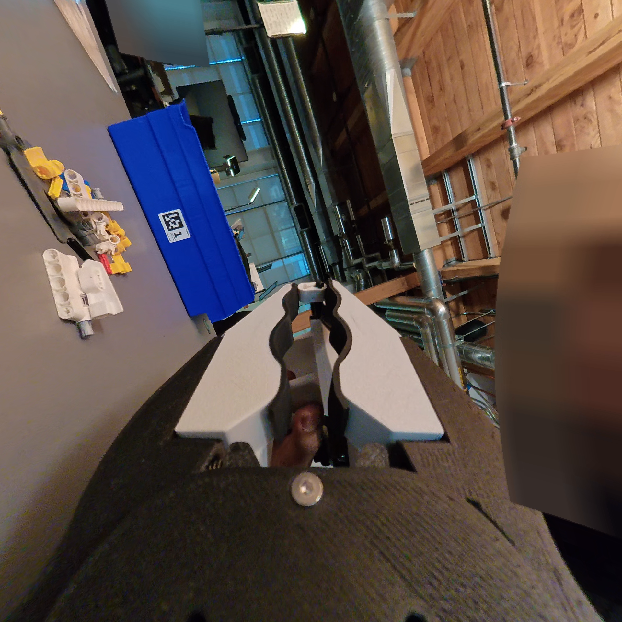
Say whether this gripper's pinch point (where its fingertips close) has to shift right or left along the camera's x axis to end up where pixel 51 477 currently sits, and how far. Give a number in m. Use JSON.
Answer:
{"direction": "left", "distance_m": 0.098}

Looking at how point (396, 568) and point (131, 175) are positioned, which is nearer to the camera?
point (396, 568)

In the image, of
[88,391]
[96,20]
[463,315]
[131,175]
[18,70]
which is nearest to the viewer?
[88,391]

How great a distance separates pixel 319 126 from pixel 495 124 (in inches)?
138.08

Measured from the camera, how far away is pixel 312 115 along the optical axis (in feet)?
14.485

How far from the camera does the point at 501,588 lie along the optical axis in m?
0.039

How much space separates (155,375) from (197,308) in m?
0.196

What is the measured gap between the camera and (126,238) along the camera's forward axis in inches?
9.48

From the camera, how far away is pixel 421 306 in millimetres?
2761

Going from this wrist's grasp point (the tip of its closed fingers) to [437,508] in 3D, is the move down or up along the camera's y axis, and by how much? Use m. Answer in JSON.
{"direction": "down", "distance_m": 0.050}

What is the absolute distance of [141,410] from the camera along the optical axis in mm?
69

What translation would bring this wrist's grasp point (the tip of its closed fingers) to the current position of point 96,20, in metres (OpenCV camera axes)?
(-1.418, -1.902, 1.569)

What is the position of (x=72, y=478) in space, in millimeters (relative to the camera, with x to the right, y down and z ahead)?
(-98, 69, 107)

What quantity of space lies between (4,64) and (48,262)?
14.5cm

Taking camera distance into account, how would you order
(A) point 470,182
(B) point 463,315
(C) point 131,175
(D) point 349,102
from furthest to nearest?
(D) point 349,102 → (B) point 463,315 → (A) point 470,182 → (C) point 131,175

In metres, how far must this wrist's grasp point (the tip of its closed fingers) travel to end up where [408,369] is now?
0.084

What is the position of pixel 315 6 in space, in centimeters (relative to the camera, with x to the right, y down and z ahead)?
(5.9, -444.3, 381.3)

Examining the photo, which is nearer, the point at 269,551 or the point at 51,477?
the point at 269,551

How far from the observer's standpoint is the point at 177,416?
67mm

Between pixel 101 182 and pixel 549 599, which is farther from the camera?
pixel 101 182

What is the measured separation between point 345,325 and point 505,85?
259.8 cm

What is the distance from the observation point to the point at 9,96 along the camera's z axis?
0.515ft

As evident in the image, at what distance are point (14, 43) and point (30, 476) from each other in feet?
0.949

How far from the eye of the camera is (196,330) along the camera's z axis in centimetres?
42.0

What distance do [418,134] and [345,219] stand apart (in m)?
1.888

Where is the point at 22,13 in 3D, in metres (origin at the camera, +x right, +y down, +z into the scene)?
(-0.237, -0.244, 0.215)

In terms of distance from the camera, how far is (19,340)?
106mm
